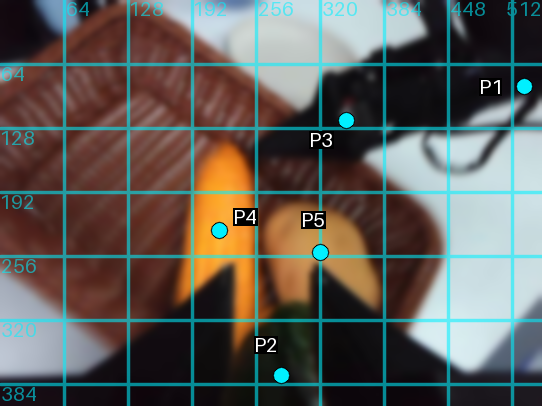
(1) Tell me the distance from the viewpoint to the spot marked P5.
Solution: ~0.332 m
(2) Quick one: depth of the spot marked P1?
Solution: ~0.280 m
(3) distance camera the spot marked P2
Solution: ~0.109 m
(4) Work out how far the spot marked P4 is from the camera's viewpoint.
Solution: ~0.335 m
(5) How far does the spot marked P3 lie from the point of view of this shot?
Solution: ~0.306 m
